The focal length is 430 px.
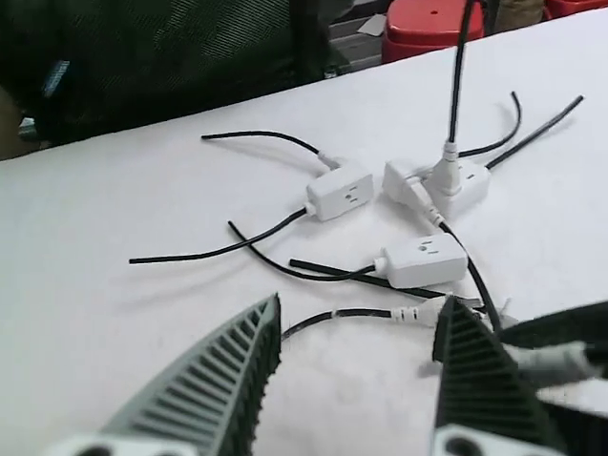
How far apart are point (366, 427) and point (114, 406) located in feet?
0.421

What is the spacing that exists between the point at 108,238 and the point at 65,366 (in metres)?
0.084

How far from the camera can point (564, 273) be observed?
0.253 metres

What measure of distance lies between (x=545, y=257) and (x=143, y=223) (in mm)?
252

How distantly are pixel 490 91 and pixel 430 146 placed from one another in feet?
0.269

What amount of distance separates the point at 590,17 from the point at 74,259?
48.0 centimetres

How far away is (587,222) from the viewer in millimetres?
273

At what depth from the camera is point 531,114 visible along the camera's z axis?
13.05 inches

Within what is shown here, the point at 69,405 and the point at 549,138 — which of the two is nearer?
the point at 69,405

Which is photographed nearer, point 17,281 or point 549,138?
point 17,281

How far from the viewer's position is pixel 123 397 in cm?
22.6

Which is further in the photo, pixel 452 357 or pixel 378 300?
pixel 378 300

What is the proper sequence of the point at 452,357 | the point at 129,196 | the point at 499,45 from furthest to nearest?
1. the point at 499,45
2. the point at 129,196
3. the point at 452,357

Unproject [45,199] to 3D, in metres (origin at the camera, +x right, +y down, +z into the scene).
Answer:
(-0.184, -0.020, 0.306)

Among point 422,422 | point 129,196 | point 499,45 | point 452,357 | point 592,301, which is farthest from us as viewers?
point 499,45

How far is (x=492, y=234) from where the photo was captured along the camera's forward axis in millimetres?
271

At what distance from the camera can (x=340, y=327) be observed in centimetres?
24.0

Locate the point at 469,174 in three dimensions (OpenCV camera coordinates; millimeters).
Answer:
(105, -34, 280)

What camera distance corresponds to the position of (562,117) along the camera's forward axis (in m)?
0.326

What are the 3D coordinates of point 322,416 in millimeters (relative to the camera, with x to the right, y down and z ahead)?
(9, 92, 215)

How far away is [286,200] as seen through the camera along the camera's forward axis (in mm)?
294

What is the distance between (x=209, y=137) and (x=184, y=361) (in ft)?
0.843

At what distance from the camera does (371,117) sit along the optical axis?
13.30 inches
